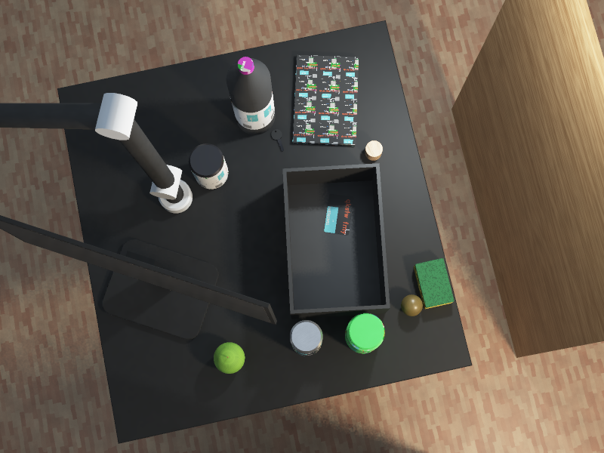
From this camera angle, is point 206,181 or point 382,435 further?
point 382,435

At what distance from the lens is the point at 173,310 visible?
187.2 centimetres

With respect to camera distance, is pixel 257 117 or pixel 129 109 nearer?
pixel 129 109

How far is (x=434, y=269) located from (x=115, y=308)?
0.682 meters

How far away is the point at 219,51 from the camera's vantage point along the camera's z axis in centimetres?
289.5

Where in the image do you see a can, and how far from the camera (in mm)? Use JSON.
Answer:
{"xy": [306, 337], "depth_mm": 1748}

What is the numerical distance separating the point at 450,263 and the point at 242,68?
1307 mm

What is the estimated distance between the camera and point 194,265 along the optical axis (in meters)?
1.891

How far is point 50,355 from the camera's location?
2.710 m

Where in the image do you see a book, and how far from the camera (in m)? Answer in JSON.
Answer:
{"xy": [325, 100], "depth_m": 1.957}

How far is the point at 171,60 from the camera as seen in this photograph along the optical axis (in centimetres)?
289.1

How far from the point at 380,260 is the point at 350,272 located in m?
0.083

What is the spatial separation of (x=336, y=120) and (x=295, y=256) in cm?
31.6

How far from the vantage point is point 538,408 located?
2667mm

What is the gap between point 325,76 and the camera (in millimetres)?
1968

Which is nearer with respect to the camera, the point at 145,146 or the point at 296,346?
the point at 145,146

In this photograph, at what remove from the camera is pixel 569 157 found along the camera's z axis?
6.118 feet

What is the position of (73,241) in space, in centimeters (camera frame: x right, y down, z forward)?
(-37.4, 2.5, 144.1)

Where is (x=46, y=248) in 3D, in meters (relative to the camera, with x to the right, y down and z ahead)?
(-0.503, 0.042, 1.731)
